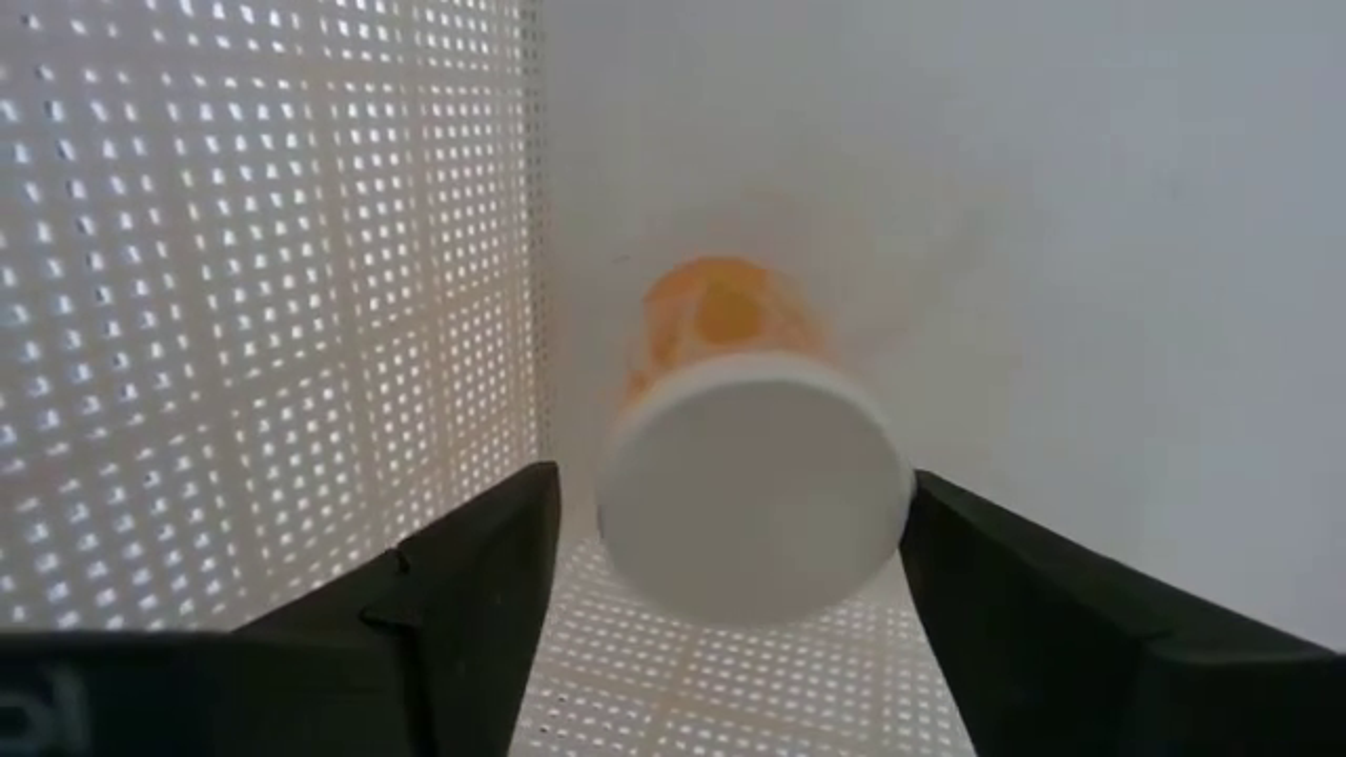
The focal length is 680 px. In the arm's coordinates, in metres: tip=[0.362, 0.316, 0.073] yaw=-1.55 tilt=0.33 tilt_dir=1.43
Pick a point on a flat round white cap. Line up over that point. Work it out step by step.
Flat round white cap: at (749, 482)
Where the gripper would land: (740, 502)
Offset right in the picture ≈ 0.004 m
Offset up in the picture ≈ 0.010 m
Picture right, in the arm's axes = (cos(yaw), sin(yaw)) = (cos(-1.55), sin(-1.55)) = (0.021, -1.000)
Picture up, in the arm's axes = (-sin(yaw), cos(yaw)) = (1.000, 0.021)
Move = offset right × picture right + offset up × picture up = 0.004 × (0.021, -1.000) + 0.010 × (1.000, 0.021) = (0.010, -0.004) m
Target = tip + move = (0.362, 0.316) + (0.010, -0.004) = (0.372, 0.312) m
Distance to move = √(0.010² + (-0.004)²) = 0.011 m
Lined up before the move (within 0.02 m)? 0.011 < 0.02, so yes
